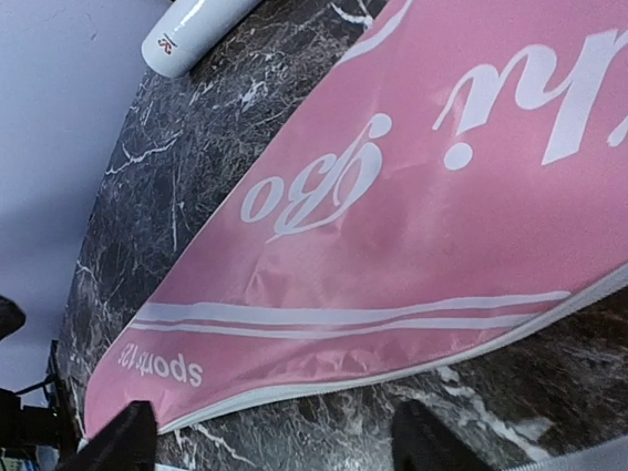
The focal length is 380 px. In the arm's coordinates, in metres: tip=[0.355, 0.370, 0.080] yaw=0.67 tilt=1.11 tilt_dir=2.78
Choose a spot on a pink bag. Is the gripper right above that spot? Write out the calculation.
Pink bag: pixel (436, 207)
Where the gripper would land: (395, 407)
Gap right in the image ≈ 0.037 m
Gap up in the image ≈ 0.066 m
Image right, in the arm's axes = (cos(yaw), sin(yaw)) = (cos(0.67), sin(0.67)) = (0.784, 0.621)
Image up, in the arm's axes = (-sin(yaw), cos(yaw)) = (-0.621, 0.784)
Move = gap right * image right + gap up * image up = 0.037 * (0.784, 0.621) + 0.066 * (-0.621, 0.784) = (-0.012, 0.075) m
Goal = tip + move = (0.355, 0.370) + (-0.012, 0.075) = (0.343, 0.445) m
Length of the move = sqrt((-0.012)^2 + 0.075^2) = 0.076 m
Lined up (within 0.02 m)? 0.076 >= 0.02, so no
